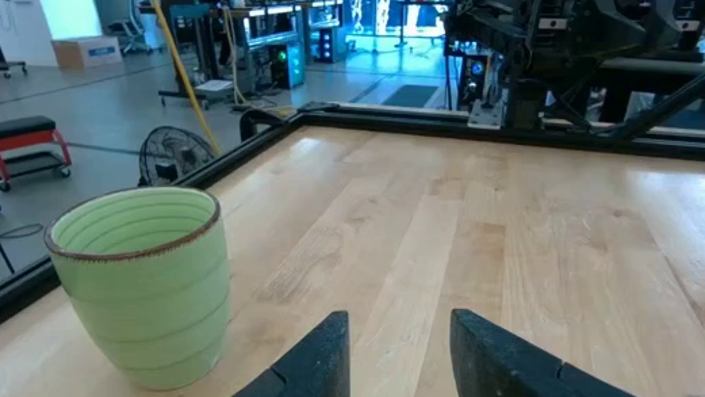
Is the green cup at pixel (141, 270) right of the gripper or left of it? Tell me briefly. Left, judging by the image.
What is the projected distance from the fingertips to the green cup at pixel (141, 270) along the approach direction? Roughly is fine. Tell me briefly. Something like 96 mm.
